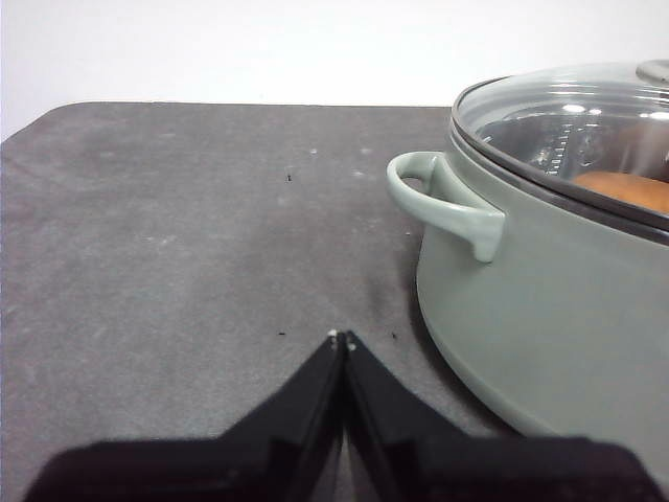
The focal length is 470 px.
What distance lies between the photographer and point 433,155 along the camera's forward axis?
0.257 meters

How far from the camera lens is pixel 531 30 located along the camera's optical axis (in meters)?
0.700

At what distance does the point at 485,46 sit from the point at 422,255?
54.6 cm

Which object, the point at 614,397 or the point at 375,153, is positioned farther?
the point at 375,153

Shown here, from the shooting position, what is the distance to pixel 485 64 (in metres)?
0.722

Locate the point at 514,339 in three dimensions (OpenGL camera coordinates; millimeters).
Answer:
(77, -39, -213)

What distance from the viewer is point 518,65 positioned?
2.384ft

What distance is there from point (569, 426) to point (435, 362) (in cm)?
9.4

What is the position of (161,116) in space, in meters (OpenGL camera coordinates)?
(-0.252, 0.189, -0.664)

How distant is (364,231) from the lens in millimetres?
417

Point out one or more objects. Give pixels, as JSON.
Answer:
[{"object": "potato", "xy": [628, 192]}]

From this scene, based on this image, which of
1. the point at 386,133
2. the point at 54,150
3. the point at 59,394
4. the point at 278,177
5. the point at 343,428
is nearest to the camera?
the point at 343,428

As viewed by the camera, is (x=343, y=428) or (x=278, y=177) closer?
(x=343, y=428)

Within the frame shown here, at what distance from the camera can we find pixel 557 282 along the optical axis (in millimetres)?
188

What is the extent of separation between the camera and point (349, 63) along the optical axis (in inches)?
27.76

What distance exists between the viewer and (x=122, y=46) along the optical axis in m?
0.670

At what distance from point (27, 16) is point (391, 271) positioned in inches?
24.93

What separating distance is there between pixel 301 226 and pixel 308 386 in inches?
12.94
